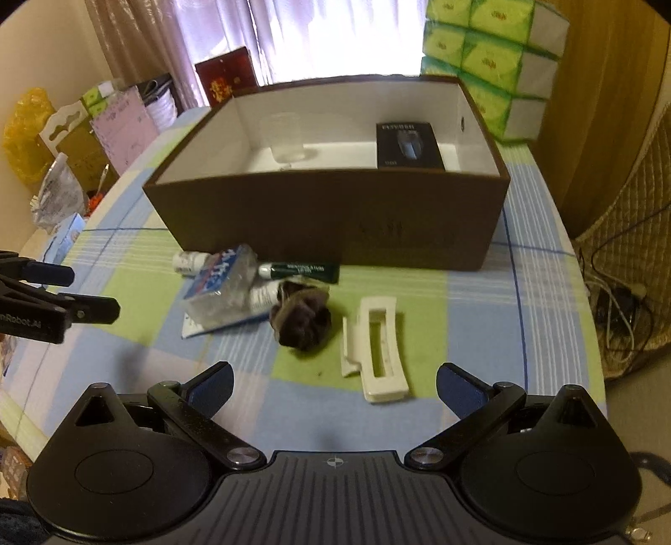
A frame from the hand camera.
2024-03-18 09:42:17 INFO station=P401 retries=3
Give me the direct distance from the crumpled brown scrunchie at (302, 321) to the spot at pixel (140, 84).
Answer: about 67.5 inches
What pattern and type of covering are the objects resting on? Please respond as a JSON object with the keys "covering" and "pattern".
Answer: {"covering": "tablecloth", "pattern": "plaid"}
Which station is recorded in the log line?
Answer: P401
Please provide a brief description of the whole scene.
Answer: A table near a curtained window holds a large open box, with several small items such as tubes, a clear package and a white plastic piece lying in front of it. Green packages are stacked behind the box on the right, and black gripper parts are visible at the bottom and left edges of the photo.
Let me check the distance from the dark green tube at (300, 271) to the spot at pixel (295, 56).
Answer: about 50.3 inches
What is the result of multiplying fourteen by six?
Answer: Fourteen multiplied by six equals eighty-four.
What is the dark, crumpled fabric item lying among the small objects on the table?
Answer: A brown scrunchie.
